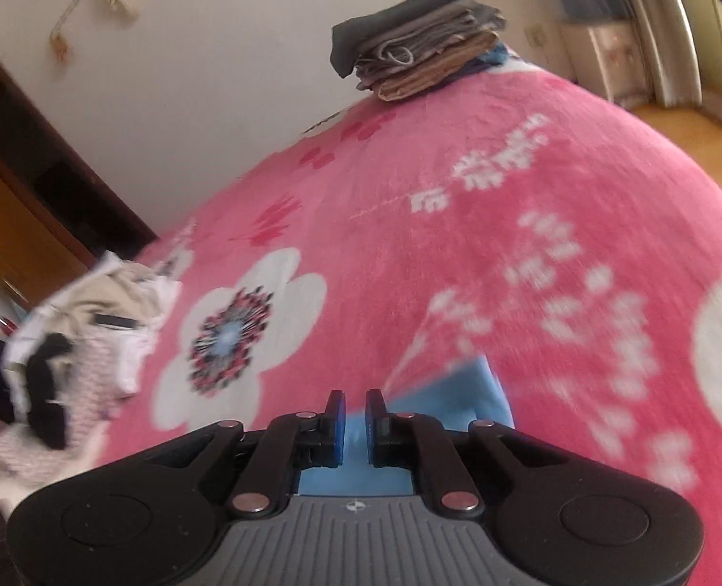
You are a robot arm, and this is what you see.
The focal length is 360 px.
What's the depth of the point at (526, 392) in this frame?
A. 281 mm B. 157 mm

B

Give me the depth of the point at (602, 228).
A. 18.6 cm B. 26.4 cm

A

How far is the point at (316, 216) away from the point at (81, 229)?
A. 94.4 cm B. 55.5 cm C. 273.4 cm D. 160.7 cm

C

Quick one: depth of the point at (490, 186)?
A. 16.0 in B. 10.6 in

B

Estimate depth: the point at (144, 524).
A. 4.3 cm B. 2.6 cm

A

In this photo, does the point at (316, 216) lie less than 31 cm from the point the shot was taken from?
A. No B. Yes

A

